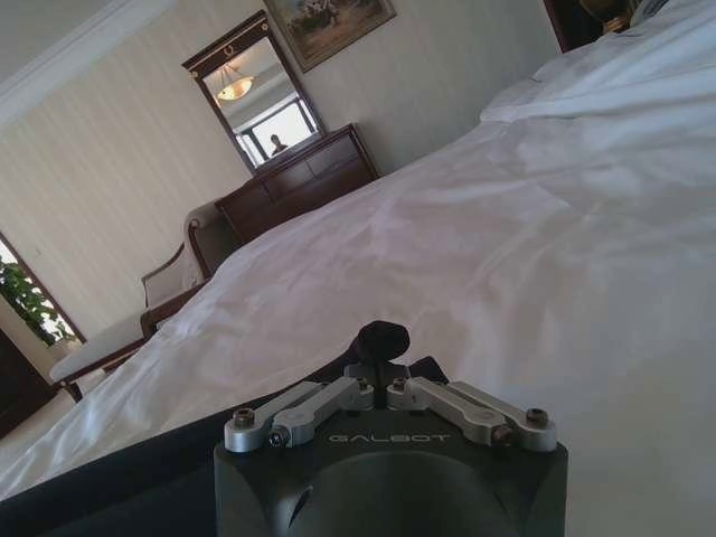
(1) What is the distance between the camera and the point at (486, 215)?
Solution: 60.6cm
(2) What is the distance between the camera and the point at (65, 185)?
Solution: 380.5cm
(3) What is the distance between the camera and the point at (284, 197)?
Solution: 320.4cm
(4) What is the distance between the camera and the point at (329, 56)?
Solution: 330.2cm
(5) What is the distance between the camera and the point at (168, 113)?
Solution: 353.9cm
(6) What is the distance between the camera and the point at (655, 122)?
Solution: 51.1cm
